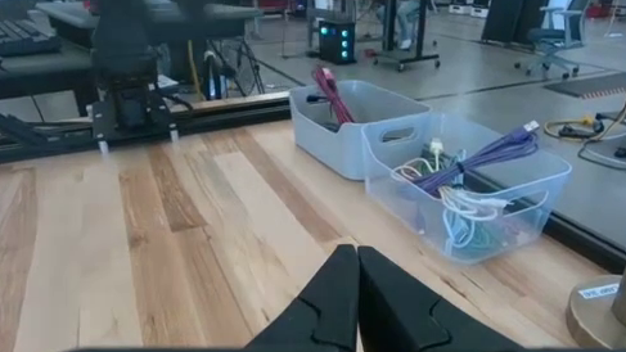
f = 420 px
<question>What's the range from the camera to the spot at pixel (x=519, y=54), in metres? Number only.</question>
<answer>5.403</answer>
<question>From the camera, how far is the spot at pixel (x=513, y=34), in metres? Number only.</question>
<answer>5.384</answer>
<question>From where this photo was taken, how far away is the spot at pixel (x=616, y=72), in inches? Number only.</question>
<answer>184.1</answer>
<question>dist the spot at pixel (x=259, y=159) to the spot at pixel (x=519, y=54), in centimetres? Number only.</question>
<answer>570.4</answer>
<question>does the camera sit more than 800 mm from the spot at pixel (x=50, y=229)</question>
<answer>no</answer>
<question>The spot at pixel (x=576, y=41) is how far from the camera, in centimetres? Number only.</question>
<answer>501.2</answer>
